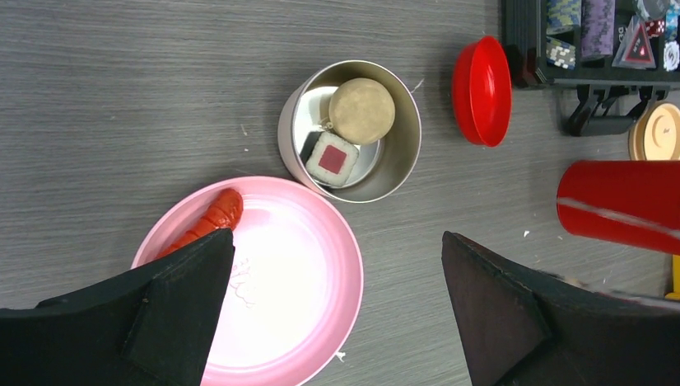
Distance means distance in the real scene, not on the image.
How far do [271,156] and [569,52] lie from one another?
33.2cm

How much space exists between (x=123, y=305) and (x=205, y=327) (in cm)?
4.8

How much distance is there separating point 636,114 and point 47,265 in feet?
2.25

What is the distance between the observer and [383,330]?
386 mm

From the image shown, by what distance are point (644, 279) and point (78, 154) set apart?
765mm

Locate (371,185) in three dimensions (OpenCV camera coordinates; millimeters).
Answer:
(30, -7, 340)

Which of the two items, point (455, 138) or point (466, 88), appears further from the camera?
point (455, 138)

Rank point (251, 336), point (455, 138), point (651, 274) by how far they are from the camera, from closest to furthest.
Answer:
point (251, 336)
point (455, 138)
point (651, 274)

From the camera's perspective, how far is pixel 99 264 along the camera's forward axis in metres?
0.28

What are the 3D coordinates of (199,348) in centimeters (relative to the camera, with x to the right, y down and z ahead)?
(-4.6, 5.0, 11.5)

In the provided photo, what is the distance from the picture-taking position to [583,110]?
0.43 meters

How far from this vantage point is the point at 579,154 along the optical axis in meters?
0.48

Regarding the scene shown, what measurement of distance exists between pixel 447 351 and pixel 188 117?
38.1cm

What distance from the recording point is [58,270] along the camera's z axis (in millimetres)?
273

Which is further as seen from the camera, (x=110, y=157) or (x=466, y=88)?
(x=466, y=88)

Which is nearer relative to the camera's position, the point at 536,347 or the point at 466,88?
the point at 536,347

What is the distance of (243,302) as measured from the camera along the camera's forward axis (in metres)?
0.32

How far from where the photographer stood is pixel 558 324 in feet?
0.23

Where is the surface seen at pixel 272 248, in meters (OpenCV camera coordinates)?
(-0.062, 0.051, 0.328)

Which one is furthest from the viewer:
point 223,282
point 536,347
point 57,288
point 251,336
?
point 251,336

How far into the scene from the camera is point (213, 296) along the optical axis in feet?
0.41

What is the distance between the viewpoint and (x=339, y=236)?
1.097 ft

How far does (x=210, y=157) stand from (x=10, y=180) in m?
0.14
